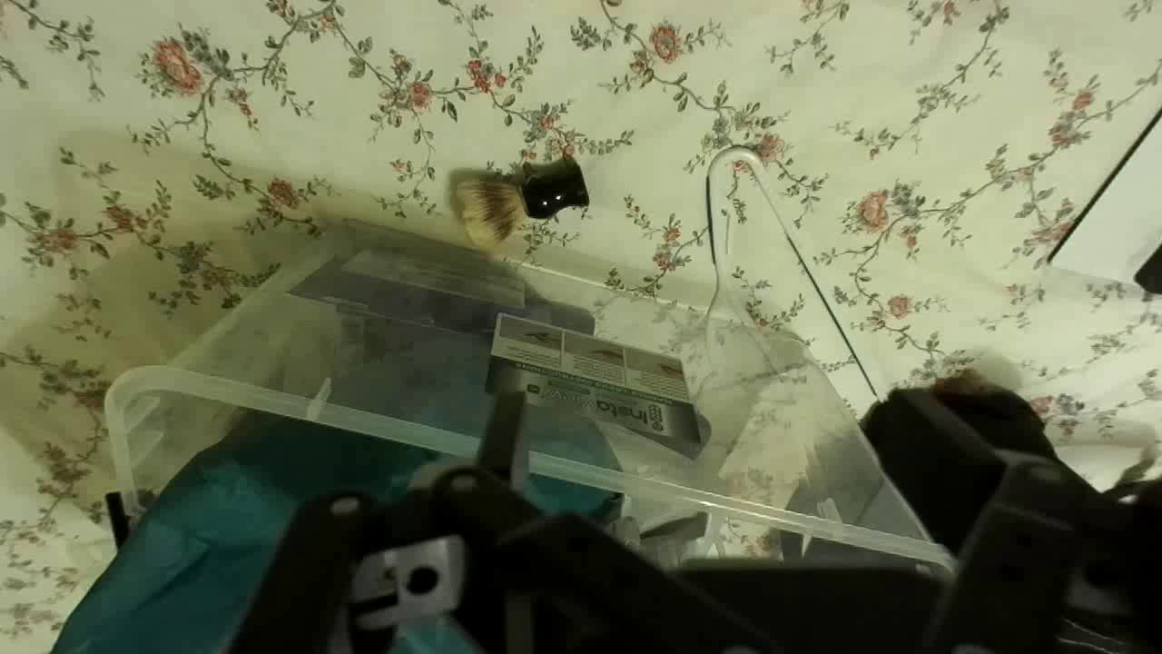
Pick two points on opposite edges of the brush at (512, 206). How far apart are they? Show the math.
Physical span ≈ 10.1 cm
Endpoints: (463, 219), (586, 188)
Span in the image = √((586 - 463)² + (219 - 188)²) = 127 px
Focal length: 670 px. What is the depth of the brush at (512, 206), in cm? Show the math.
Distance from the camera = focal length · physical span / span in the image = 670 · 10.1 / 127 = 53.3 cm
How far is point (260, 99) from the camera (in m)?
0.510
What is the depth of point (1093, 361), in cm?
66.1
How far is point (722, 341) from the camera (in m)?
0.617
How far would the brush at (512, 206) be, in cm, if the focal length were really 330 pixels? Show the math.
Distance from the camera = focal length · physical span / span in the image = 330 · 10.1 / 127 = 26.2 cm
